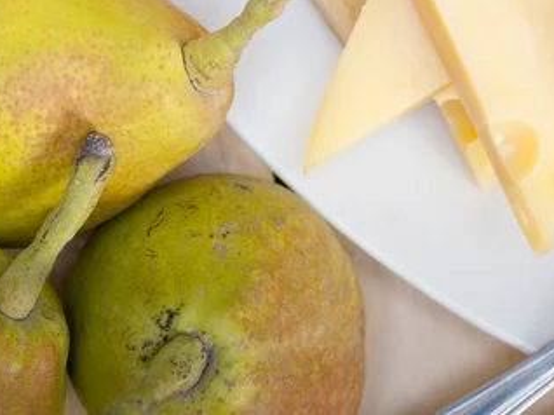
Estimate the distance that separates the surface at (293, 89) and the pear stem at (54, 231). Answer in m. No need to be exact. 0.08 m
Which of the surface at (513, 295) and the pear stem at (54, 231) is at the front, depth-wise? The pear stem at (54, 231)
If I'm looking through this camera, how far away is the surface at (539, 27)? Answer in m. No need to be exact. 0.37 m
